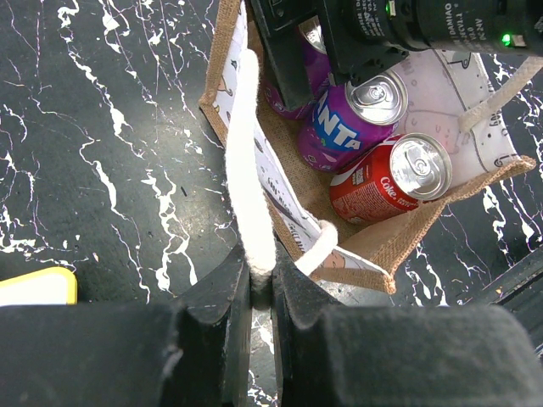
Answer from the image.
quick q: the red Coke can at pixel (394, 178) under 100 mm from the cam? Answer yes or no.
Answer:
no
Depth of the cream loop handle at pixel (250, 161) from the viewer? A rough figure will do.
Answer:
106 mm
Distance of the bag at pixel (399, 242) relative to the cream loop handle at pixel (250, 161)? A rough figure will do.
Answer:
136 mm
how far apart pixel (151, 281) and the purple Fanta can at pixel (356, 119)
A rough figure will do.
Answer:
227 mm
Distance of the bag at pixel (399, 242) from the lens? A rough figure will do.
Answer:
203 mm
